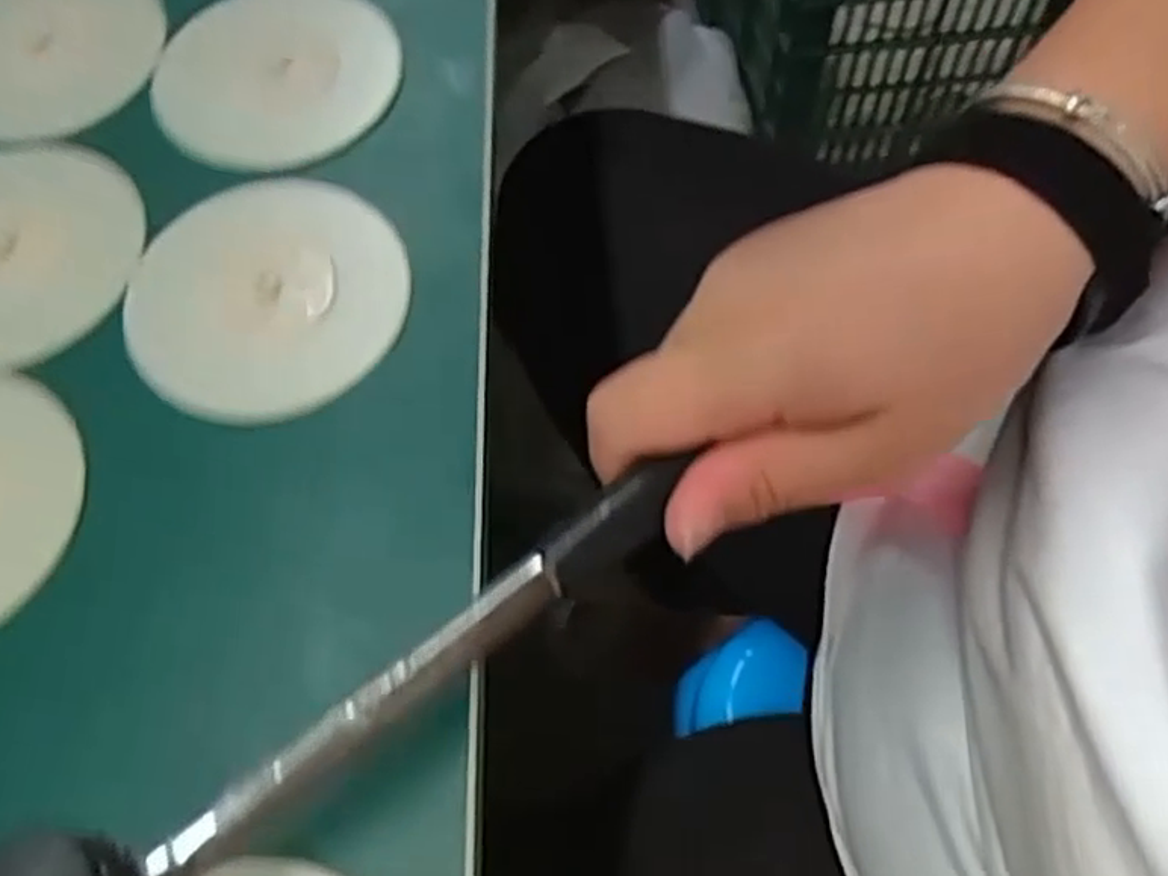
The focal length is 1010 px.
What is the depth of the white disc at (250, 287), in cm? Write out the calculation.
Endpoints: (124, 301), (410, 301)
True span ≈ 8.9 cm
Apparent span = 410 − 124 = 286 px
Distance = focal length × true span / apparent span = 1010 × 8.9 / 286 = 31.4 cm
